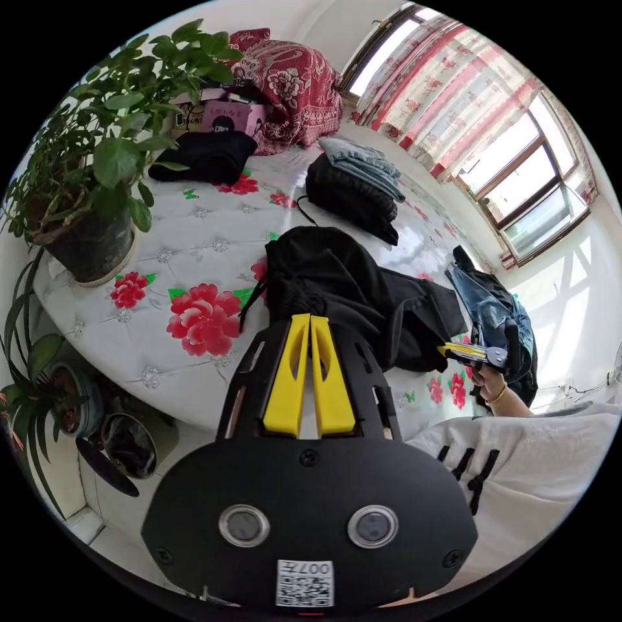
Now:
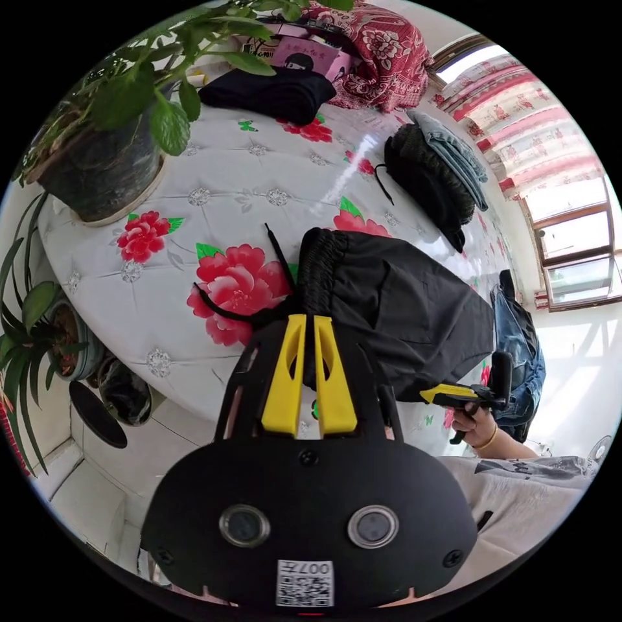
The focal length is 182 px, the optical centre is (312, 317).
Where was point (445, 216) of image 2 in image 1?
[367, 220]
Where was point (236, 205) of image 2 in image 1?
[192, 258]
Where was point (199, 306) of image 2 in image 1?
[175, 331]
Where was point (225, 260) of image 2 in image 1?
[189, 297]
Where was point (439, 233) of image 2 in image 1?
[369, 235]
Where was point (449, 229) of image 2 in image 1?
[377, 228]
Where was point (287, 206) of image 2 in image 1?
[228, 250]
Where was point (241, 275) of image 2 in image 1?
[202, 305]
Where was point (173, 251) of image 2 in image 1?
[152, 297]
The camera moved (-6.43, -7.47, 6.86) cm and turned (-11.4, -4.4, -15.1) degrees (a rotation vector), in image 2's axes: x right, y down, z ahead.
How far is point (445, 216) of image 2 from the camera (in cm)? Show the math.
Same point in image 1: (367, 220)
Lens distortion: too large to triangulate
Depth ≈ 39.7 cm
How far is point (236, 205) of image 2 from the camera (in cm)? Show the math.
Same point in image 1: (192, 258)
Lens distortion: too large to triangulate
Depth ≈ 23.7 cm
